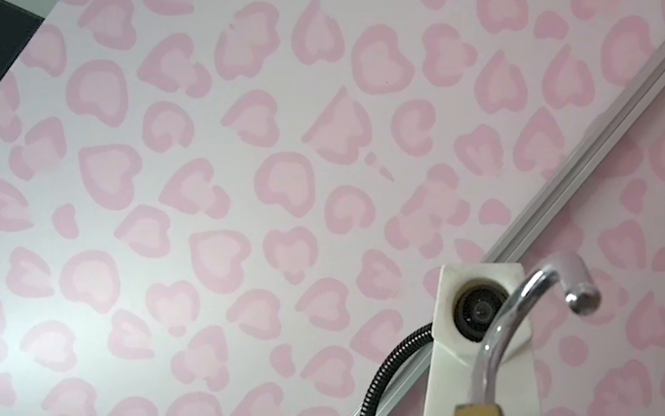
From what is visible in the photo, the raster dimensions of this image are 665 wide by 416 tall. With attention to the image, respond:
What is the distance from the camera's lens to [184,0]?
0.723m

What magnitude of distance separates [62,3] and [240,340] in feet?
1.324

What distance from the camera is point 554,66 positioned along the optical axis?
0.619 meters

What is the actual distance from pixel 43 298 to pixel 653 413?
2.417ft

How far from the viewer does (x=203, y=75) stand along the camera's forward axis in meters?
0.718

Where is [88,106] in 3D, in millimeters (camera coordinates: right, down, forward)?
(-262, -101, 748)

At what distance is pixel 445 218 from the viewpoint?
648mm

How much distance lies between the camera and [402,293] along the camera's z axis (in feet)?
2.165

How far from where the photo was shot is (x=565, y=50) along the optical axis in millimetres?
616

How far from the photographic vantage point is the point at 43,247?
76.0 centimetres

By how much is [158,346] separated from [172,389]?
5.1 cm

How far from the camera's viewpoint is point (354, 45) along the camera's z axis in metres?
0.677

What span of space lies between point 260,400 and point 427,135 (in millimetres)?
356

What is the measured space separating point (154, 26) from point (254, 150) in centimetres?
16.7

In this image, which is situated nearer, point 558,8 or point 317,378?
point 558,8

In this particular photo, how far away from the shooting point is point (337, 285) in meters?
0.679

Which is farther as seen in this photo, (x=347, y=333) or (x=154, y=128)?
(x=154, y=128)

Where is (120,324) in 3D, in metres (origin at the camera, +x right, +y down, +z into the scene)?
(-0.239, 0.133, 0.739)

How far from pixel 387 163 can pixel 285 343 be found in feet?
0.767

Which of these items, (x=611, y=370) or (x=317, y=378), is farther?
(x=317, y=378)

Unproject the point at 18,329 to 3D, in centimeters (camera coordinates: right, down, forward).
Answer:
(-35.4, 14.0, 76.6)
